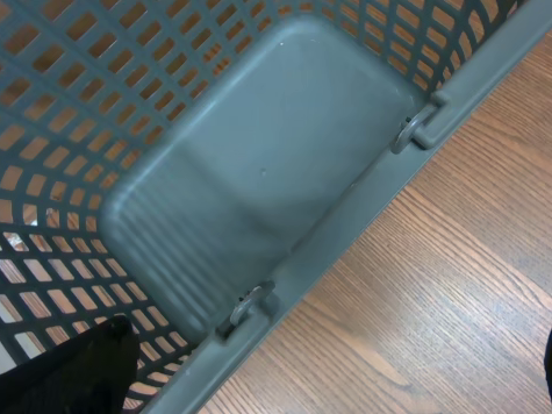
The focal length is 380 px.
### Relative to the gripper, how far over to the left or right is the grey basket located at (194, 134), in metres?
Left: 0.155 metres.

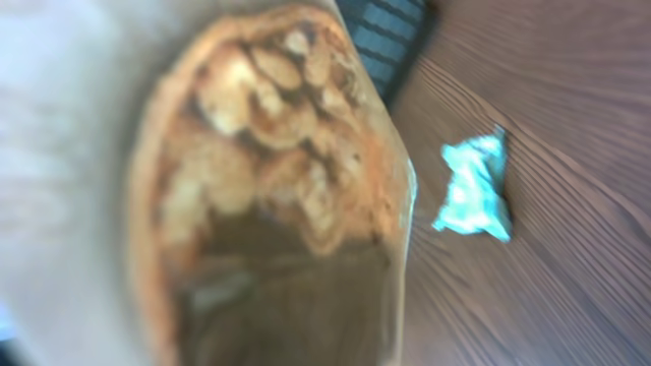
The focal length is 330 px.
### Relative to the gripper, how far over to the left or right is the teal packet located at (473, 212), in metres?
Right: 0.158 metres.

